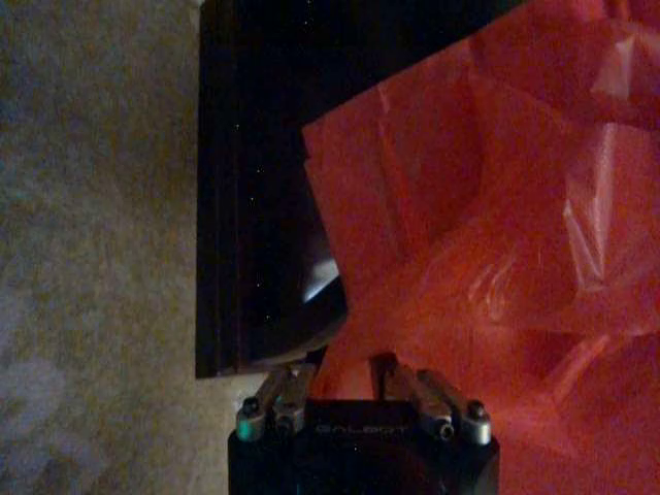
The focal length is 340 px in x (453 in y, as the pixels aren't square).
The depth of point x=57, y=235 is 31 cm.
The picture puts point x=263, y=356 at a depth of 40 cm.
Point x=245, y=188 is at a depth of 44 cm.
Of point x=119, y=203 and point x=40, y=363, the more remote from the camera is point x=119, y=203.
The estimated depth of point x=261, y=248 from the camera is 42 cm.
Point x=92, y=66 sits 37 cm from the camera.
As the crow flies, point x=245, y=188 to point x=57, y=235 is 20 cm.
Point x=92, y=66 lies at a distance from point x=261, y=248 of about 24 cm.
